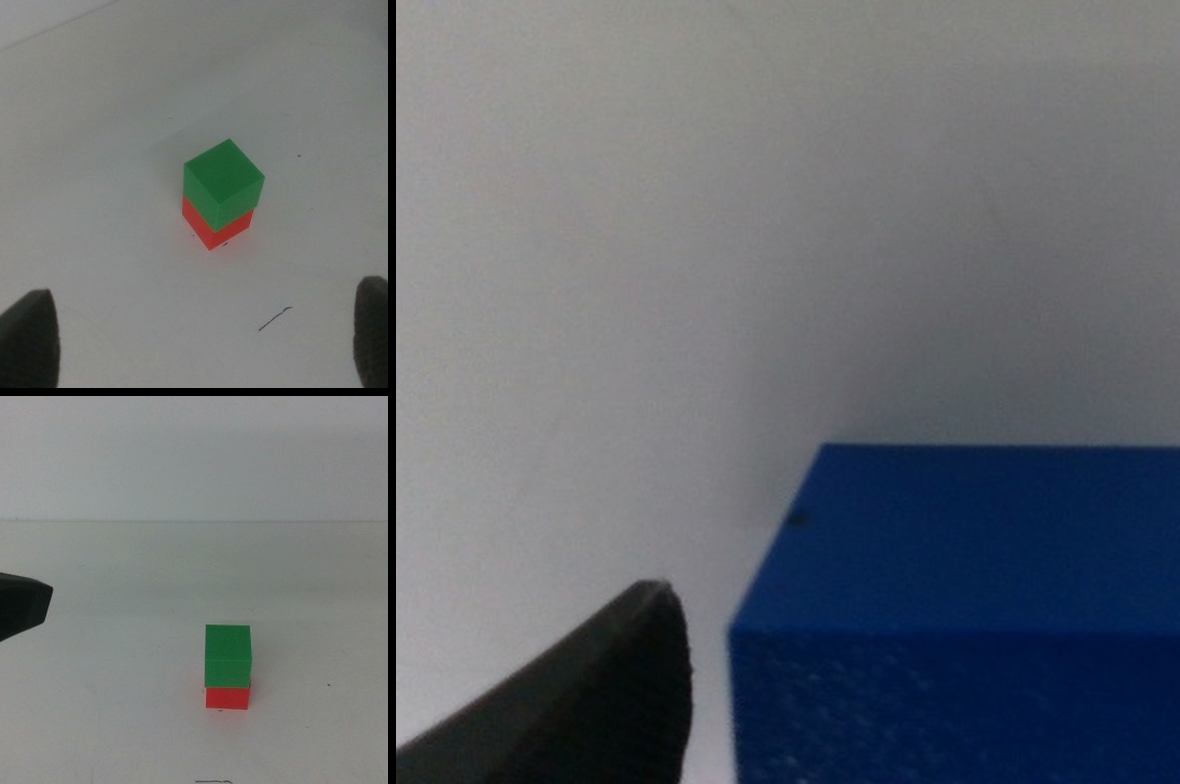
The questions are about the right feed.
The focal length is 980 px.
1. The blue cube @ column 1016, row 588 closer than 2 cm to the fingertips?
no
